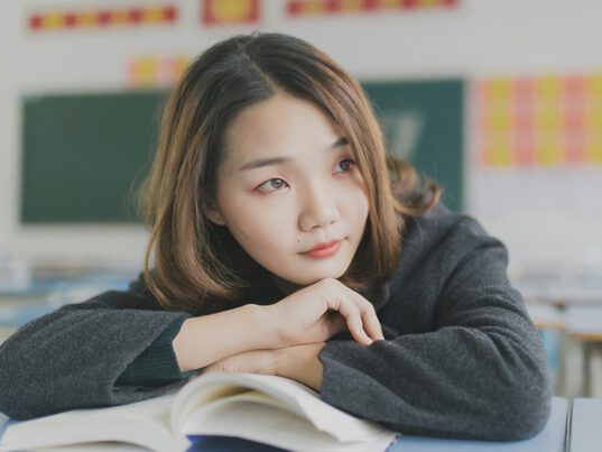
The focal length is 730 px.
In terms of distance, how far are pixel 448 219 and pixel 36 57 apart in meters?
4.85

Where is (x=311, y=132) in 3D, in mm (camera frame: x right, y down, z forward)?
(13, -123, 963)

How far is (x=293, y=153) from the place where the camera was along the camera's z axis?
94cm

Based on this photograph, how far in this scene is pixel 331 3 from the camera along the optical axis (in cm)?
489

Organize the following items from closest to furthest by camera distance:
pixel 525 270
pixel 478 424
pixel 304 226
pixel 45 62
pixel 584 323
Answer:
pixel 478 424, pixel 304 226, pixel 584 323, pixel 525 270, pixel 45 62

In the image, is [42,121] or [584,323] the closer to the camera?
[584,323]

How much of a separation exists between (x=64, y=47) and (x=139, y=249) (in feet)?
5.25

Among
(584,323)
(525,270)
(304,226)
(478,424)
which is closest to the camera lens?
(478,424)

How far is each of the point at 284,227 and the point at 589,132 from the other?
402cm

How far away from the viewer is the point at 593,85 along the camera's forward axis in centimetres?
447

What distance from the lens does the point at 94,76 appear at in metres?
5.23

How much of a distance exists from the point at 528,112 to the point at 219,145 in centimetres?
393

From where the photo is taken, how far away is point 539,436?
77 cm

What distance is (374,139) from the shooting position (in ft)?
3.39

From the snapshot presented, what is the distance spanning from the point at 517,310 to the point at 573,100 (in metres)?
3.97

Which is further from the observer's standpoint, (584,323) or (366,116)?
(584,323)

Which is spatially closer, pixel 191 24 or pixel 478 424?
pixel 478 424

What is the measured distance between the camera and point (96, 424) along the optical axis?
2.42ft

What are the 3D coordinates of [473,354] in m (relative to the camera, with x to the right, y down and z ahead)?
(0.19, 0.14, 0.79)

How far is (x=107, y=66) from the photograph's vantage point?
17.1 feet

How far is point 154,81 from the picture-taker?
5.15m

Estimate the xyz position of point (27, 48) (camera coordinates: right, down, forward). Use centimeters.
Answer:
(-201, -130, 536)

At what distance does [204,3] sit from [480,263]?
4.45m
